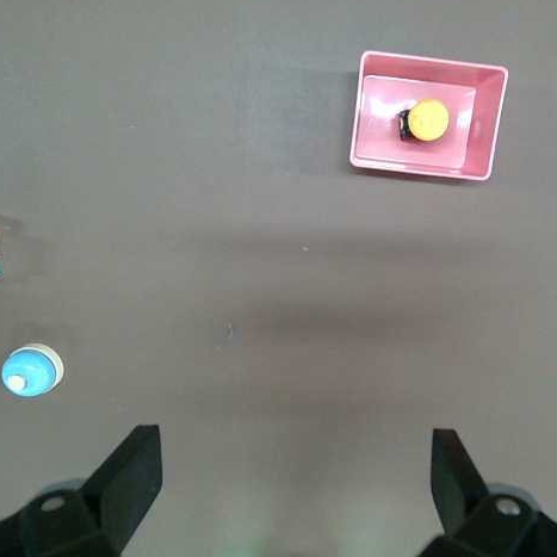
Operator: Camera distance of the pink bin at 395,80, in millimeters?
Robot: Maybe 510 mm.
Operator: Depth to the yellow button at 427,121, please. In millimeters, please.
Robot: About 443 mm.
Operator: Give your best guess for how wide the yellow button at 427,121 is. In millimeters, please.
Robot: About 38 mm across.
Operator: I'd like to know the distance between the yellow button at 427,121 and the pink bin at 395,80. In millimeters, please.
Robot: Somewhere around 98 mm.
